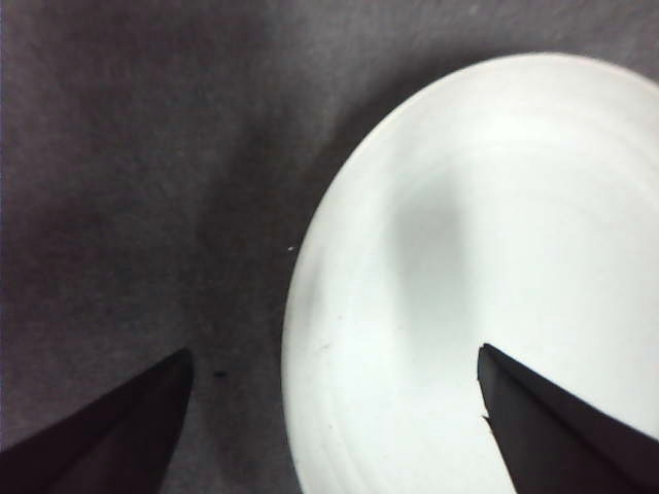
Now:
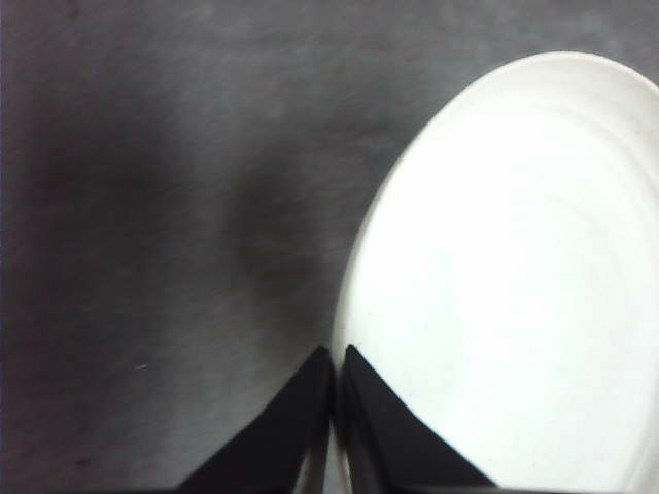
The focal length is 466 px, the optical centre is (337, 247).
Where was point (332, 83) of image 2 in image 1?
out of view
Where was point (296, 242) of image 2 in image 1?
hidden
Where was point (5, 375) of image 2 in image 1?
[114, 250]
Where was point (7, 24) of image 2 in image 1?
out of view
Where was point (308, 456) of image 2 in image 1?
on the gripper
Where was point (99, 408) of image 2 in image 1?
[241, 305]
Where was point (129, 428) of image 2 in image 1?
[280, 336]
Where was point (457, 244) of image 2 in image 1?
out of view
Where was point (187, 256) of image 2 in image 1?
[355, 95]
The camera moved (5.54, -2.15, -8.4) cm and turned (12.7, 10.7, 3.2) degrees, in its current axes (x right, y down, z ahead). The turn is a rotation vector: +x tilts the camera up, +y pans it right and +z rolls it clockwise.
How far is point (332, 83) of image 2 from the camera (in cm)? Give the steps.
In image 1: out of view, so can't triangulate
Depth by eye ~ 33.7 cm
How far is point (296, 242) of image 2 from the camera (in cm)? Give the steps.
In image 1: hidden, so can't triangulate
Depth by eye ~ 29.2 cm
